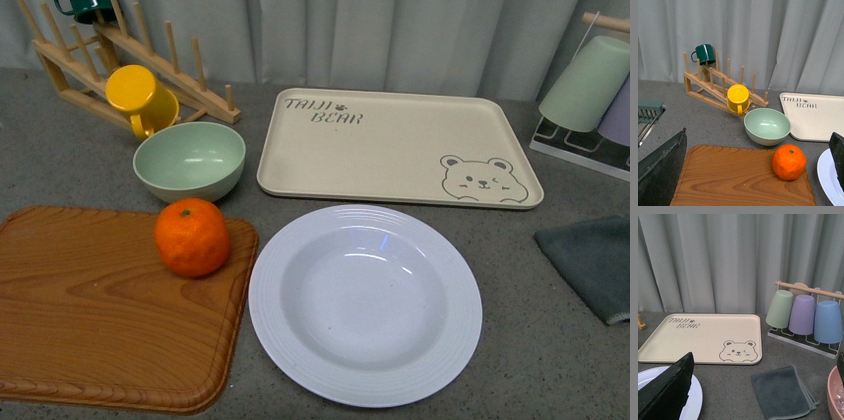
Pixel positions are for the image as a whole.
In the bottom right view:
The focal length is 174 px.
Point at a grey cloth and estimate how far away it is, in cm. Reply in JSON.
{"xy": [782, 392], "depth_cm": 40.5}
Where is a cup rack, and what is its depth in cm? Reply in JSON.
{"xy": [802, 346], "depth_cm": 55.8}
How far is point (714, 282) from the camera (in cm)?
69.2
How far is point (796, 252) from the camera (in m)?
0.655
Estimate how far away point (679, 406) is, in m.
0.084
